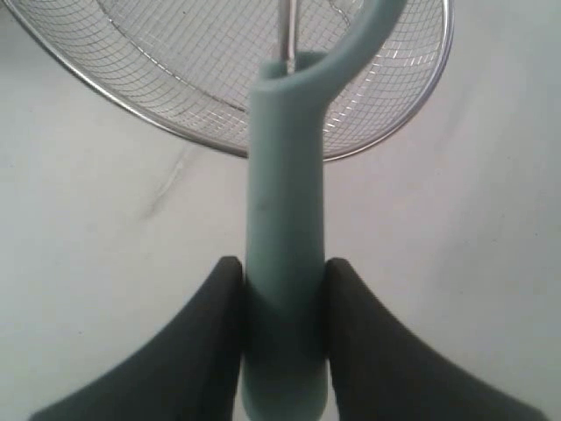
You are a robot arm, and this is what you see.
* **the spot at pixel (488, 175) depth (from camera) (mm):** 303
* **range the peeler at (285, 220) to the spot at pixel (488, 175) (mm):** 247
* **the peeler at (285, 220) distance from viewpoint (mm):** 104
